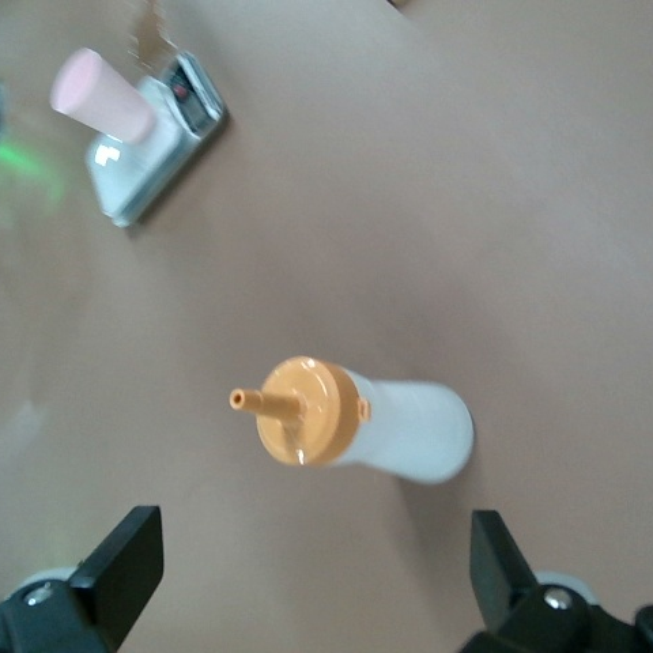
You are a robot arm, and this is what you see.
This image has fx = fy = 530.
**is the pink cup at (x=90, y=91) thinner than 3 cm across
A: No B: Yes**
A

